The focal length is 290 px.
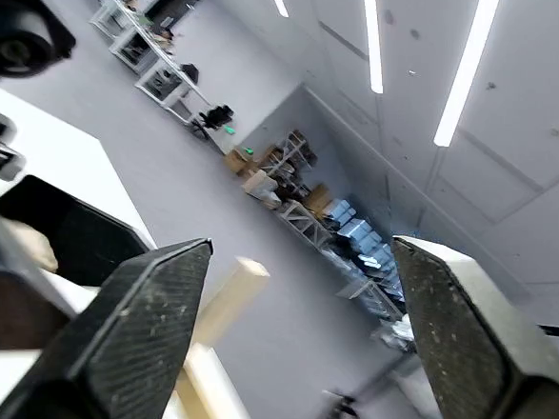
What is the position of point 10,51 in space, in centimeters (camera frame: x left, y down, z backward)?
(13.3, -7.8, -15.3)

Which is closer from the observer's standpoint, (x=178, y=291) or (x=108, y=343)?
(x=108, y=343)

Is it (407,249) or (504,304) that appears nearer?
(504,304)

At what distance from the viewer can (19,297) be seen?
7.8 cm

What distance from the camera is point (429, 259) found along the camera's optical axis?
7.1cm

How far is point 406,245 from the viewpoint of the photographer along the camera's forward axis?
8.6 centimetres

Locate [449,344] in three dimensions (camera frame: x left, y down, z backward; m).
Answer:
(-0.039, 0.031, -0.062)

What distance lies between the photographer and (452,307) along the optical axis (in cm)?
6.1

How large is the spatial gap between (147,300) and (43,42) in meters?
0.161

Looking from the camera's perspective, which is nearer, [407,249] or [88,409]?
[88,409]

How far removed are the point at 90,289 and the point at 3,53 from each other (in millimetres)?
124

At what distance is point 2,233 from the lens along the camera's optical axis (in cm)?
8.5

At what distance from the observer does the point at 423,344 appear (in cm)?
7.7

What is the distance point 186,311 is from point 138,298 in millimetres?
25

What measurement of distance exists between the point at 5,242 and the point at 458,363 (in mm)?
120

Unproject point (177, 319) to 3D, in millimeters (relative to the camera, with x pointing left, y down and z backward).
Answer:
(28, 30, -78)

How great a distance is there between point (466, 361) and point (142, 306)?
0.229 feet

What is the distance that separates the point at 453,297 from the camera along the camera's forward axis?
61 millimetres

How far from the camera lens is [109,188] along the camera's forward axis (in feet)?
2.276

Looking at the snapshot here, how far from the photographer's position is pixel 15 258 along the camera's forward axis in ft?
0.267

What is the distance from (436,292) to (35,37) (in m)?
0.204
